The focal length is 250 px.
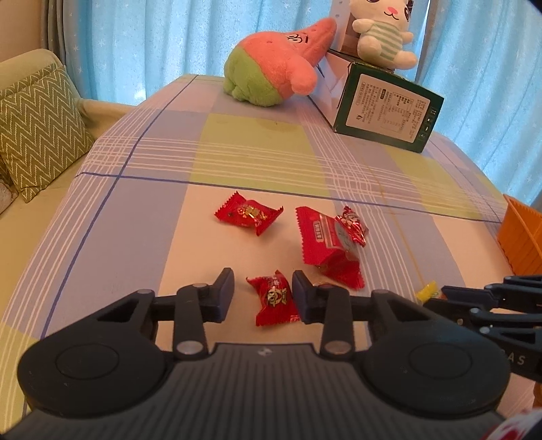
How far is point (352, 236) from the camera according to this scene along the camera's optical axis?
0.643 ft

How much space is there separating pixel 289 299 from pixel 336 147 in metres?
0.267

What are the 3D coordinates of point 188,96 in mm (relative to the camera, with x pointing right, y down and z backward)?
(-136, -213, -411)

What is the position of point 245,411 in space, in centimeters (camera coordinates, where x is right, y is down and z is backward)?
(-0.4, 4.0, -4.0)

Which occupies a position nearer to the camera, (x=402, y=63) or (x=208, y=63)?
(x=402, y=63)

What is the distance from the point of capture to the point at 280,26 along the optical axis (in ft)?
1.994

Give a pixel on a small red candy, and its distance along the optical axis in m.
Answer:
(276, 298), 0.153 m

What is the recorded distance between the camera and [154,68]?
0.772m

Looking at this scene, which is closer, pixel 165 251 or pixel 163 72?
pixel 165 251

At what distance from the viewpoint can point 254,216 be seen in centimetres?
20.3

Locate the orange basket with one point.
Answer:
(523, 234)

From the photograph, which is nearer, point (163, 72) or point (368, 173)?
point (368, 173)

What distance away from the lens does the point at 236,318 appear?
0.154 metres

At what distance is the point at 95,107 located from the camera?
0.762 meters

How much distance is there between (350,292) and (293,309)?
2.11 inches

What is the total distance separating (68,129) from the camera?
668 millimetres

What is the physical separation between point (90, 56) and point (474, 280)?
1.380 m

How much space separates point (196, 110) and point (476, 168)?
2.237ft

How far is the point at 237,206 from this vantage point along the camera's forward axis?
0.213m
